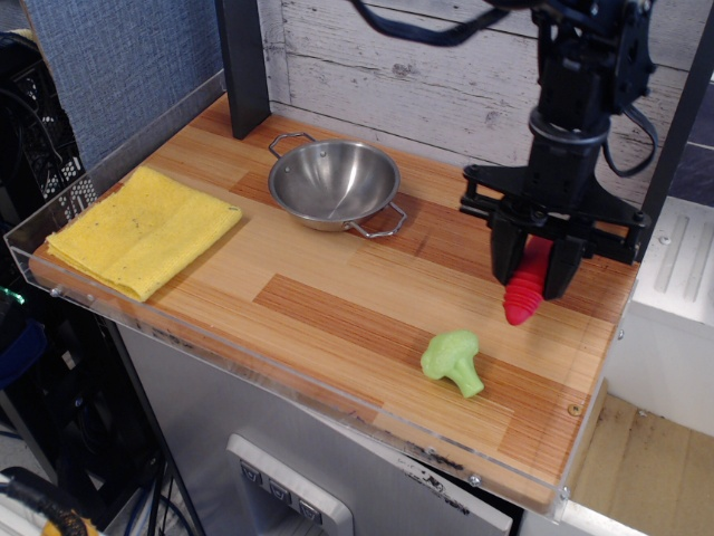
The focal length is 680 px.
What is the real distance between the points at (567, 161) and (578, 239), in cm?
4.6
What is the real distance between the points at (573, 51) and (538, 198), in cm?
7.8
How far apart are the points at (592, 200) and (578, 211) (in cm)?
1.4
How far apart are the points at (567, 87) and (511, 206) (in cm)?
8.1
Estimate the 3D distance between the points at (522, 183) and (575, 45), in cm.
8.0
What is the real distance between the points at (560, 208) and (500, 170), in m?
0.045
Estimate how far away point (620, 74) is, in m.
0.306
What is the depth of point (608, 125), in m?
0.340
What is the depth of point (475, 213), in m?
0.402
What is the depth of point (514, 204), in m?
0.384
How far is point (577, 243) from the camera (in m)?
0.368
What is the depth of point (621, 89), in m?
0.316
